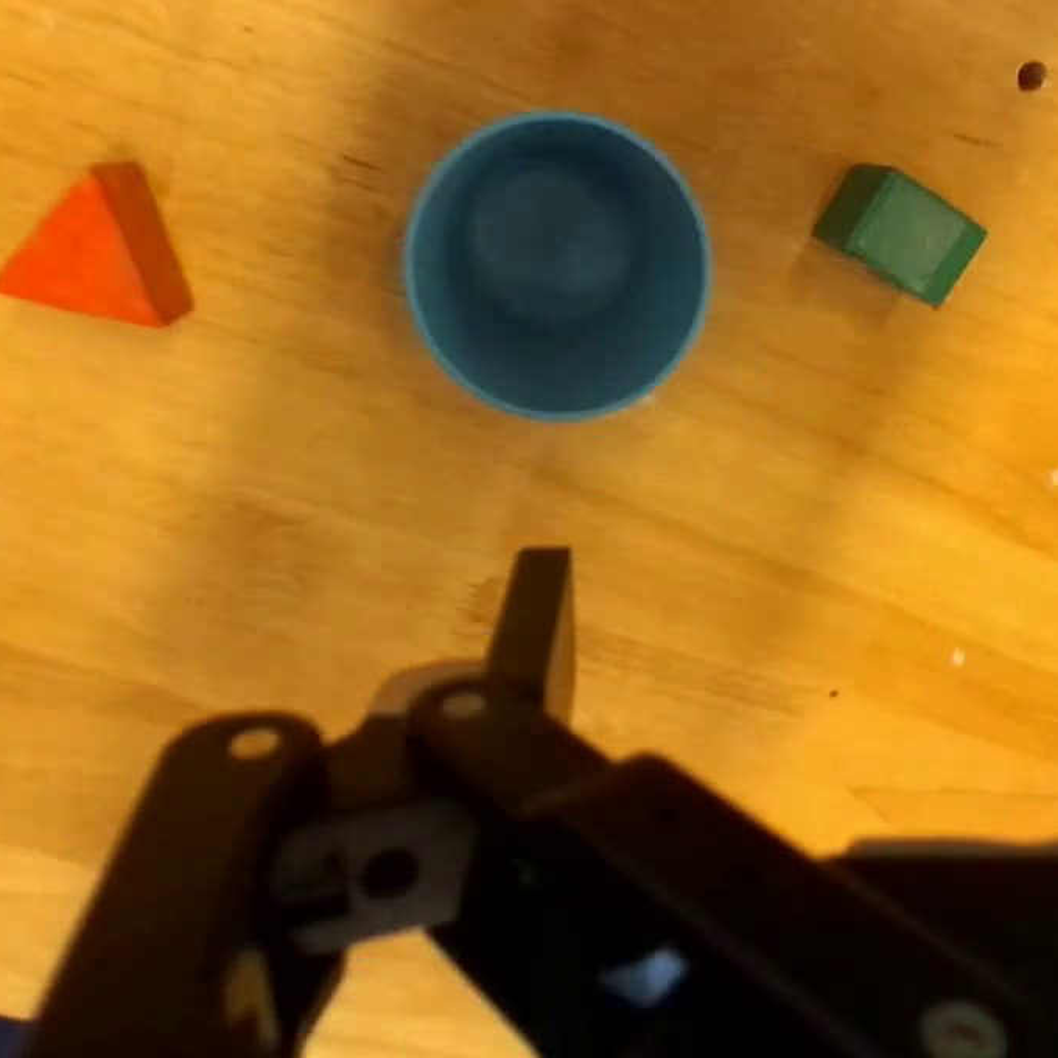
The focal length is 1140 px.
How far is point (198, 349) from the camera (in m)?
0.394
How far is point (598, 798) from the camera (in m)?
0.092
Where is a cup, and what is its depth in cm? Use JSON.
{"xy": [559, 262], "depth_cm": 39.3}
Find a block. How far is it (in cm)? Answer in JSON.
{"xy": [890, 223], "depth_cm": 36.0}
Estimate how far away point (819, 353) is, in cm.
41.7
